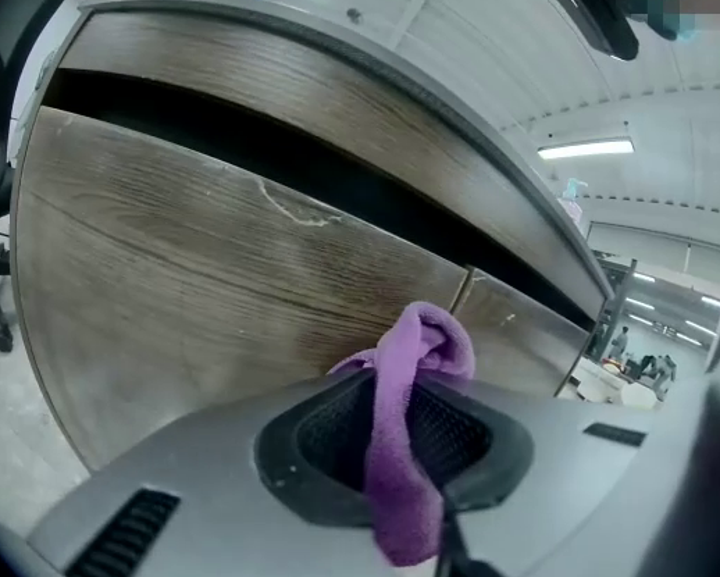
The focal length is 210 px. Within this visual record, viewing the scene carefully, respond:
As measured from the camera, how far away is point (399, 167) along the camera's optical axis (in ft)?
0.343

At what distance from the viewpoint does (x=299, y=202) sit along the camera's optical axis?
0.341ft

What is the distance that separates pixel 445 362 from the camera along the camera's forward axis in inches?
4.25

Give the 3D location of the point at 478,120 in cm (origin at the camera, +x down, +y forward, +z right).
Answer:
(-10.6, 9.6, 7.4)

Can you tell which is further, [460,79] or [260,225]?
[460,79]

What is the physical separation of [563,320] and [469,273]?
213 mm

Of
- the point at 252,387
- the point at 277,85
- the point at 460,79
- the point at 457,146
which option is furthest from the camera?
the point at 460,79

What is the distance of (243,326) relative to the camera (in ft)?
0.390

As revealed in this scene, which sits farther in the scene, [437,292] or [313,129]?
[437,292]

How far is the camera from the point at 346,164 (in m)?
0.104

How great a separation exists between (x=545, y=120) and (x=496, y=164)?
9.935 feet

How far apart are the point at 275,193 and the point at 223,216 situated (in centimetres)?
3.0

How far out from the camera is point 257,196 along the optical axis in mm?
98

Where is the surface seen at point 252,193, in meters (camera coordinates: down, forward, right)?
(-0.047, 0.097, -0.056)

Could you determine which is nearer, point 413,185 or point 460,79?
point 413,185

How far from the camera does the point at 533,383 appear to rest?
0.243 meters

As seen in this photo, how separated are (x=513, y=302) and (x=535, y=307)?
47 mm

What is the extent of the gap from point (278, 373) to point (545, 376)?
0.374 meters

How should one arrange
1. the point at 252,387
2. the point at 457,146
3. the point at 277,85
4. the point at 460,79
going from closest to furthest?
the point at 277,85 < the point at 457,146 < the point at 252,387 < the point at 460,79

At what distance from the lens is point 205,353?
0.119 metres

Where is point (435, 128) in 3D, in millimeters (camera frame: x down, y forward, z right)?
(-97, 101, 45)

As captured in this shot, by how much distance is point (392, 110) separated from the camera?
9.3 cm

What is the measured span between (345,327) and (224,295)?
75mm
